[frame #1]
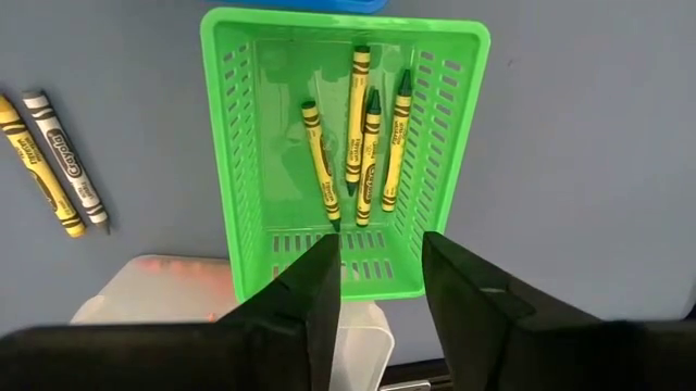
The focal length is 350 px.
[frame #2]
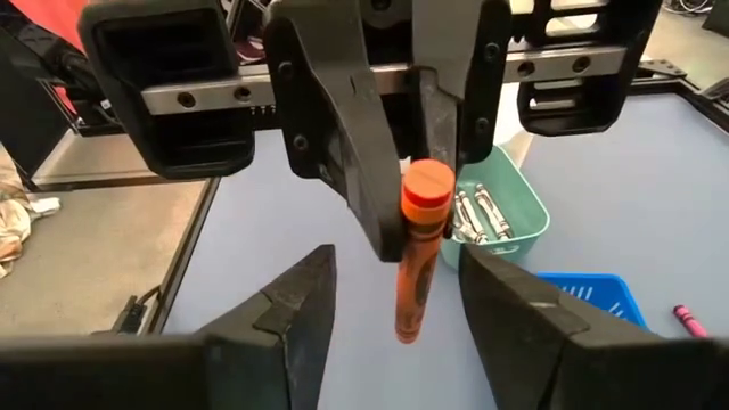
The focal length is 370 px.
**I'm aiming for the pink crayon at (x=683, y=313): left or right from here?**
right

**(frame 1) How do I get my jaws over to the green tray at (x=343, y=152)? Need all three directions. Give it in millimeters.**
left: 12 mm; up: 3 mm; forward: 117 mm

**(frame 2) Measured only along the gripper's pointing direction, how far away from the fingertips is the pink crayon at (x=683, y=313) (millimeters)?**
about 174 mm

